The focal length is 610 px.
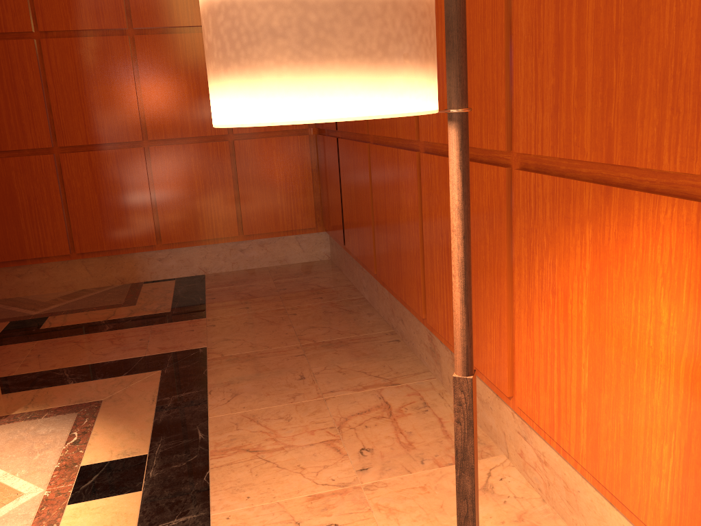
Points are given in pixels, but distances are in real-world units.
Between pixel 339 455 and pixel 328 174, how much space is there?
8.57 feet

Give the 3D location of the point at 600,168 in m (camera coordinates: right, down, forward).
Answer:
(0.58, -0.16, 1.41)

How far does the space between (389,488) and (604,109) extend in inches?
54.4

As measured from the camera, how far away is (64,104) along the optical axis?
4359 millimetres

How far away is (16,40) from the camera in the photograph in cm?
421

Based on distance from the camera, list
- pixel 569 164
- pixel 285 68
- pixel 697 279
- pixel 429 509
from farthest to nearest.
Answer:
1. pixel 429 509
2. pixel 569 164
3. pixel 697 279
4. pixel 285 68

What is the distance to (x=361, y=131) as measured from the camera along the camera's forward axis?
11.3 ft

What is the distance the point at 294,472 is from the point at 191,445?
47cm

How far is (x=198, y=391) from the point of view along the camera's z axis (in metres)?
2.83

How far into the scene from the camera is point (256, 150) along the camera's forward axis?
187 inches

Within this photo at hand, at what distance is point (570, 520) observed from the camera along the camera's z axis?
1.78m

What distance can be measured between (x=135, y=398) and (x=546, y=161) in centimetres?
214

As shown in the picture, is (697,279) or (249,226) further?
(249,226)

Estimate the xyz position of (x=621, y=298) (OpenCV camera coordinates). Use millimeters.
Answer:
(609, 135, 1360)

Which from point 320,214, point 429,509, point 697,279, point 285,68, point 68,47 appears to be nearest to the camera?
point 285,68

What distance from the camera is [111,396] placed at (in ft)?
9.29

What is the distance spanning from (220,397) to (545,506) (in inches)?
58.4

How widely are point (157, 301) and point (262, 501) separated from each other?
2518 mm

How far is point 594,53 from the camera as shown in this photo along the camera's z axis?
4.45 feet

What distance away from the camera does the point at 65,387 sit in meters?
2.97

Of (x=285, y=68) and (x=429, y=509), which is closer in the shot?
(x=285, y=68)

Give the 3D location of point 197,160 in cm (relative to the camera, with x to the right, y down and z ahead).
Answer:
(-117, -60, 465)

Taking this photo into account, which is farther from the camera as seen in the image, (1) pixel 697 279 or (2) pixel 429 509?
(2) pixel 429 509
